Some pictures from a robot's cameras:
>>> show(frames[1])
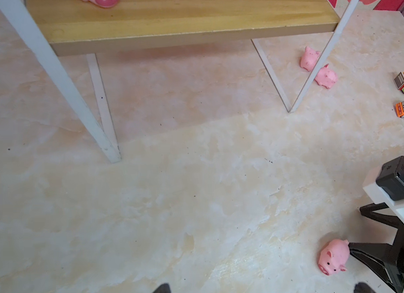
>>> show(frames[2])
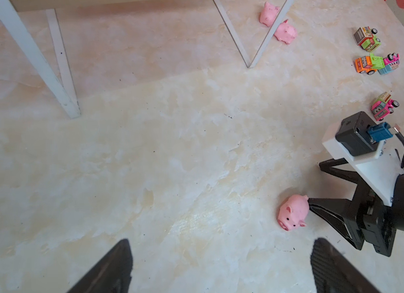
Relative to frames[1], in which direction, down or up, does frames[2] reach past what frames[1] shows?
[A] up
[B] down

B

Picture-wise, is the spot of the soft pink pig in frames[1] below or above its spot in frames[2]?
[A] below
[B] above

A

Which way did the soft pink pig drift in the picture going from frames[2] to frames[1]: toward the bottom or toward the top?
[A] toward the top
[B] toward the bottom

B

